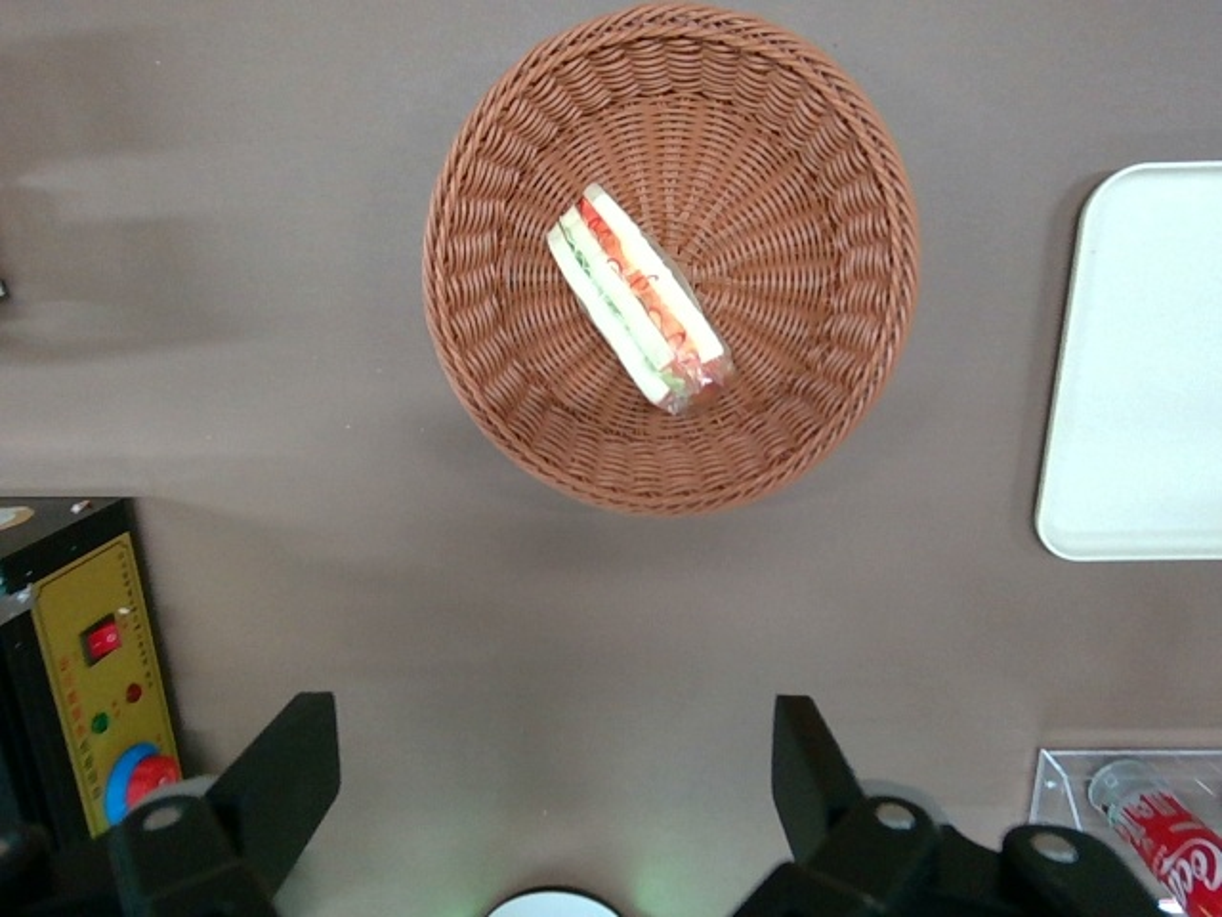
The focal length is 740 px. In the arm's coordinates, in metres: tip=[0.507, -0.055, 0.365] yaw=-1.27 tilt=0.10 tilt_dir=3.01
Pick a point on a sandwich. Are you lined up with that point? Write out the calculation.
Sandwich: at (634, 295)
Spot straight below the gripper: (617, 410)
Offset right in the picture ≈ 0.013 m
Offset up in the picture ≈ 0.080 m
Picture right, in the arm's axes = (cos(yaw), sin(yaw)) = (cos(-1.27), sin(-1.27)) = (0.296, -0.955)
Picture up, in the arm's axes = (-sin(yaw), cos(yaw)) = (0.955, 0.296)
Move = offset right · picture right + offset up · picture up = 0.013 · (0.296, -0.955) + 0.080 · (0.955, 0.296) = (0.080, 0.011) m
Target = tip + move = (0.507, -0.055) + (0.080, 0.011) = (0.587, -0.044) m
Distance to move = √(0.080² + 0.011²) = 0.081 m
Lined up (within 0.02 m)? 0.081 ≥ 0.02, so no
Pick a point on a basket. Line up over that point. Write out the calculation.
Basket: at (669, 258)
Spot straight below the gripper: (617, 410)
Offset right in the picture ≈ 0.032 m
Offset up in the picture ≈ 0.099 m
Picture right, in the arm's axes = (cos(yaw), sin(yaw)) = (cos(-1.27), sin(-1.27)) = (0.296, -0.955)
Picture up, in the arm's axes = (-sin(yaw), cos(yaw)) = (0.955, 0.296)
Move = offset right · picture right + offset up · picture up = 0.032 · (0.296, -0.955) + 0.099 · (0.955, 0.296) = (0.104, -0.001) m
Target = tip + move = (0.507, -0.055) + (0.104, -0.001) = (0.611, -0.056) m
Distance to move = √(0.104² + (-0.001)²) = 0.104 m
Lined up already (within 0.02 m)? 0.104 ≥ 0.02, so no
